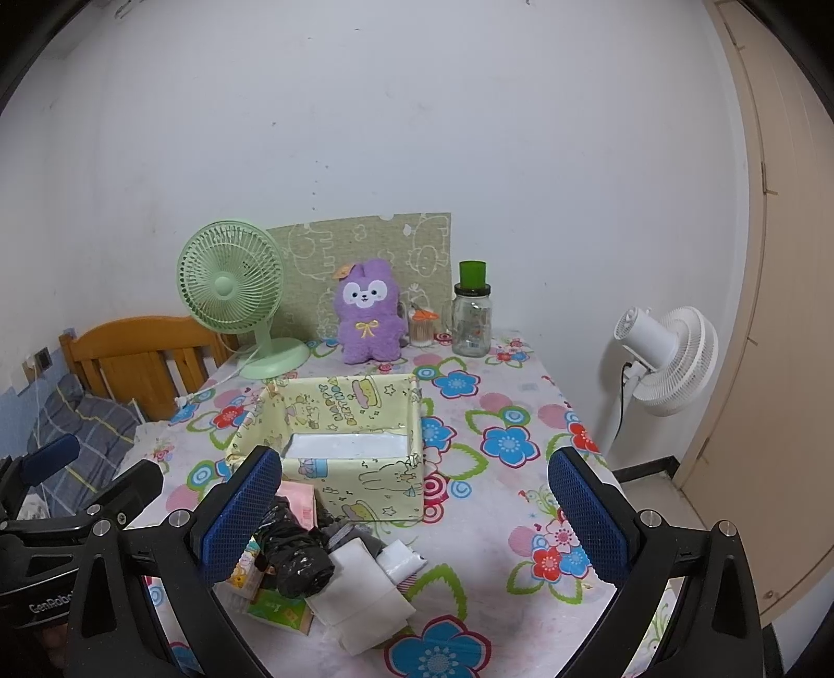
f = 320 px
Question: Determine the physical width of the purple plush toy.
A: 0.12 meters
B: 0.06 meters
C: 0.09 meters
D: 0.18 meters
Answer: A: 0.12 meters

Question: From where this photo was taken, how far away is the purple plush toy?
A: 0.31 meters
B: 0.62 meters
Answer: B: 0.62 meters

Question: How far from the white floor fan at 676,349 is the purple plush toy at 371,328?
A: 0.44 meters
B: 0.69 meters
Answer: B: 0.69 meters

